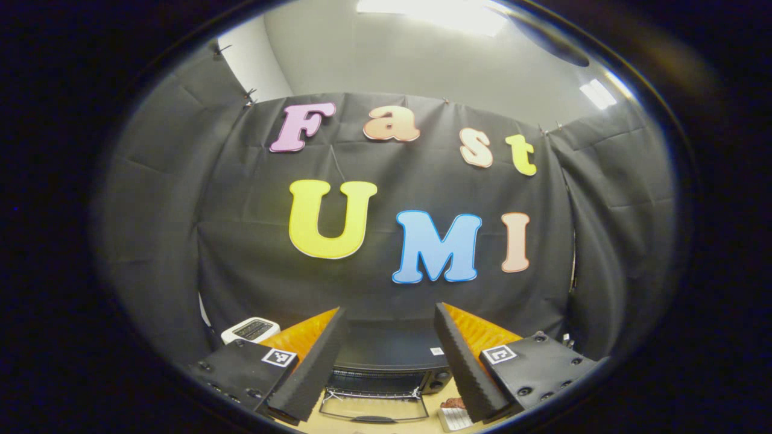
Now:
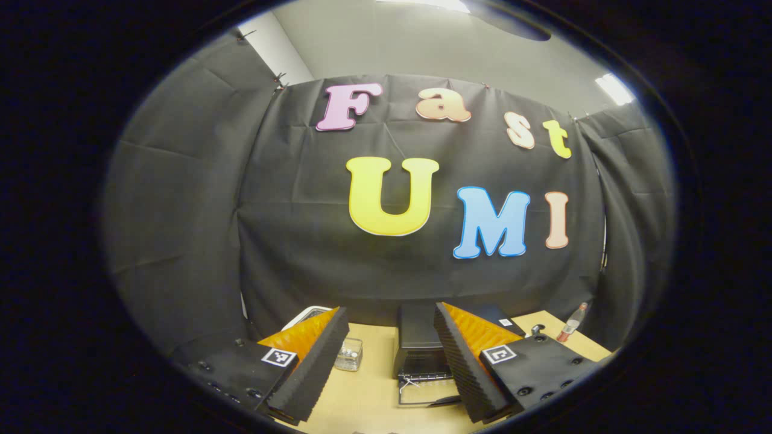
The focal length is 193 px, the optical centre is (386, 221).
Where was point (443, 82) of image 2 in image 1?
[399, 99]
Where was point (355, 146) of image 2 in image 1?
[301, 168]
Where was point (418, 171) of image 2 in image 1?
[355, 195]
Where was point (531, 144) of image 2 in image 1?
[487, 162]
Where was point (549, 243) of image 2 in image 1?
[505, 267]
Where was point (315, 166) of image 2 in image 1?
[264, 187]
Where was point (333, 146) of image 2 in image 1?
[282, 168]
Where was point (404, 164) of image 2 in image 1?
[342, 187]
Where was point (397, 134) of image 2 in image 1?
[341, 156]
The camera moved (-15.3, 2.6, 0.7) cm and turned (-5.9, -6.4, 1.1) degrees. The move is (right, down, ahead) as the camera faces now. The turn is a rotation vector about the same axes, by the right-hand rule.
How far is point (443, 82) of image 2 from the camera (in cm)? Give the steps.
Same point in image 1: (399, 99)
Lens distortion: too large to triangulate
Depth by eye ~ 71.8 cm
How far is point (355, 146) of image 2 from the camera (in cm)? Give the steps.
Same point in image 1: (301, 168)
Lens distortion: too large to triangulate
Depth by eye ~ 71.1 cm
